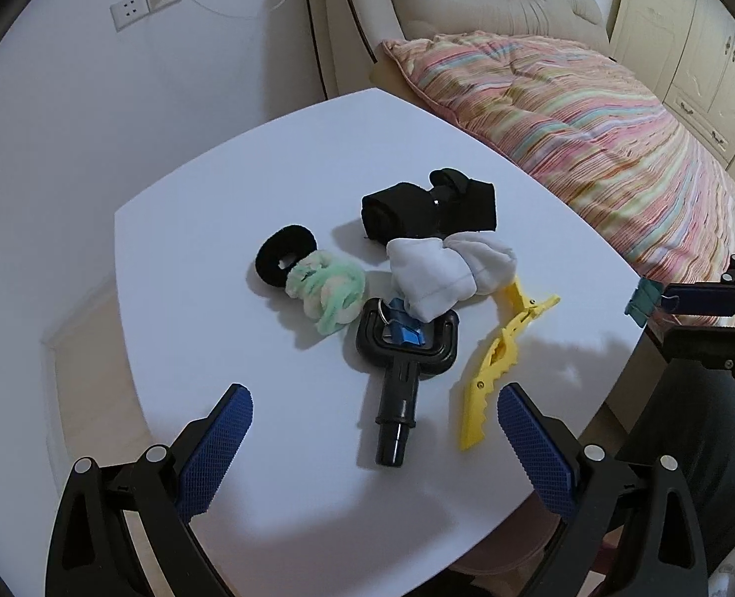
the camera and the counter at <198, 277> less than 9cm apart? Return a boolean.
false
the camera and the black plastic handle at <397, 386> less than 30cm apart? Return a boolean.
true
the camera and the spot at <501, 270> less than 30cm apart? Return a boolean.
true
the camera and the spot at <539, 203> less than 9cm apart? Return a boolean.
false
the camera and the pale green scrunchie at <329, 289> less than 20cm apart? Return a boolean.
true
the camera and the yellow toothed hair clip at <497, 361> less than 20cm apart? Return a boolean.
true
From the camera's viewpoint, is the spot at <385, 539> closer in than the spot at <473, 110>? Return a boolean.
true
